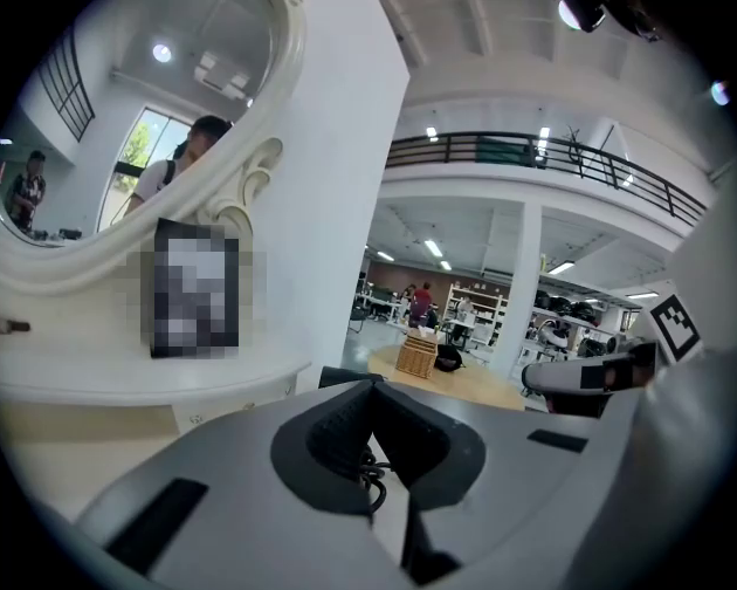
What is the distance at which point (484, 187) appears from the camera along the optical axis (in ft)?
5.874

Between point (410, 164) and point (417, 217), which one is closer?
point (410, 164)

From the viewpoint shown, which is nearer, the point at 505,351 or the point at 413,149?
the point at 505,351

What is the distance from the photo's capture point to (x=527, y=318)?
5.048ft

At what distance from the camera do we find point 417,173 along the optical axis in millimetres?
2228

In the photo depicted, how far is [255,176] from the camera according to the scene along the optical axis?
21.5 centimetres

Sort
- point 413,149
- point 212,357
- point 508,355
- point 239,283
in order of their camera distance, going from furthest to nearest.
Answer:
1. point 413,149
2. point 508,355
3. point 239,283
4. point 212,357

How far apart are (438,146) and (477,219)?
1356 millimetres

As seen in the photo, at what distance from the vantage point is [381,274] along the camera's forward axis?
16.642 ft

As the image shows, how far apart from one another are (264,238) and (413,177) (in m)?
2.688

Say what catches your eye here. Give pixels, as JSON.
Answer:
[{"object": "cord", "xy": [370, 471]}]

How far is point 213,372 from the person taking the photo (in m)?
0.149

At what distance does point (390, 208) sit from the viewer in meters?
3.253

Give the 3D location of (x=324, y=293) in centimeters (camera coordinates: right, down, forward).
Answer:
(-11.8, -0.5, 46.5)

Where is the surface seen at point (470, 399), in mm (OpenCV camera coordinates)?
(307, 315, 441)

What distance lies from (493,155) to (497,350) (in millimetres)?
2690

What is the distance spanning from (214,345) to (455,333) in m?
4.716

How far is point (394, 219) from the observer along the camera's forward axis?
12.048 feet
